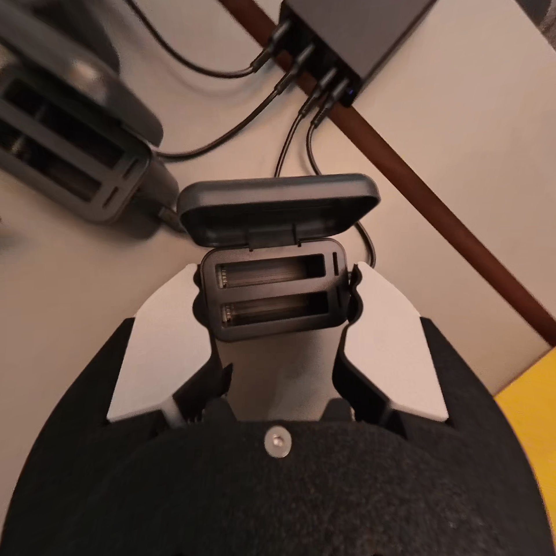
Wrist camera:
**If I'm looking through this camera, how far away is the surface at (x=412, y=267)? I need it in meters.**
0.181 meters

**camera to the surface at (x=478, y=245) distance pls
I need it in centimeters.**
18.6 centimeters

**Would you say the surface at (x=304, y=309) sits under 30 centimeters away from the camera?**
yes

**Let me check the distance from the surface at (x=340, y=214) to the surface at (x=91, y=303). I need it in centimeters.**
16.9 centimeters

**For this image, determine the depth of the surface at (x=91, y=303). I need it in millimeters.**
157 millimeters

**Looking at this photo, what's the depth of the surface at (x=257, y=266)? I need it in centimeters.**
12.6 centimeters

